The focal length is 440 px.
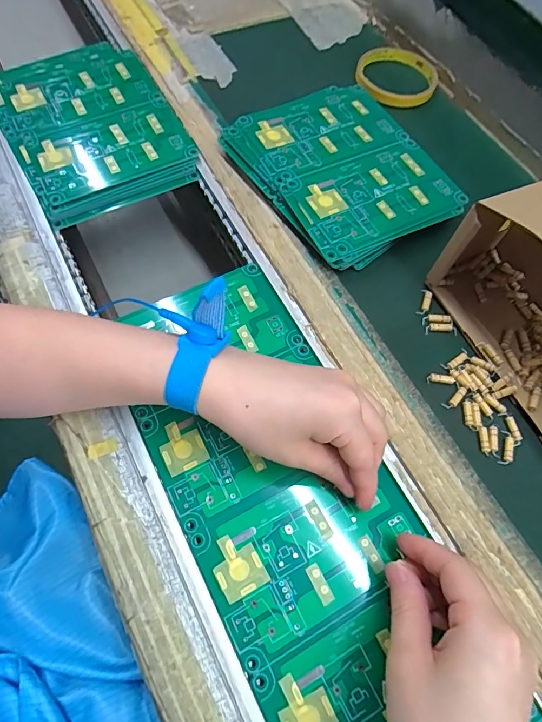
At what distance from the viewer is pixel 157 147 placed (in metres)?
0.391

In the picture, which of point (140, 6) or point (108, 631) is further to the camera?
point (140, 6)

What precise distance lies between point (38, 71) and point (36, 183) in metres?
0.154

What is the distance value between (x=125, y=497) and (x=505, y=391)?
26.8 cm

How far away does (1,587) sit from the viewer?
371mm

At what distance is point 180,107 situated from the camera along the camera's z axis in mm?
421

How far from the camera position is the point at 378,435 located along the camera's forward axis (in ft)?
0.881

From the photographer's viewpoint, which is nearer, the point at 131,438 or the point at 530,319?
the point at 131,438

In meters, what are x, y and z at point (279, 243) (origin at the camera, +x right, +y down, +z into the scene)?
(0.007, -0.096, 0.359)

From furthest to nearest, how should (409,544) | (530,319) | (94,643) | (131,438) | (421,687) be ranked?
(94,643)
(530,319)
(131,438)
(409,544)
(421,687)

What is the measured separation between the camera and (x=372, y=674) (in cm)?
25.1

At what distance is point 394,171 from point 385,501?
0.887 feet

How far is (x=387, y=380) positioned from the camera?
12.31 inches

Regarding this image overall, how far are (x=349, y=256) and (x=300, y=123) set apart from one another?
0.477 feet

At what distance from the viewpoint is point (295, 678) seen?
249mm

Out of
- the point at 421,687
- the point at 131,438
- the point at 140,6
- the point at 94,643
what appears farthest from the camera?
the point at 140,6

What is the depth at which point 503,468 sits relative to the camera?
0.957 ft

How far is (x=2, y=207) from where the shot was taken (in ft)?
1.189

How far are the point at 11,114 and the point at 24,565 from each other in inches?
16.11

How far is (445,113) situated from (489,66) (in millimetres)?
54

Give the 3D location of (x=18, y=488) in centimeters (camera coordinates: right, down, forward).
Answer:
(-23.8, 12.0, 41.1)

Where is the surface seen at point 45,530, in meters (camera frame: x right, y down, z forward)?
(-0.202, 0.152, 0.389)

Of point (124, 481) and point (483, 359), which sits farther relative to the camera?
point (483, 359)
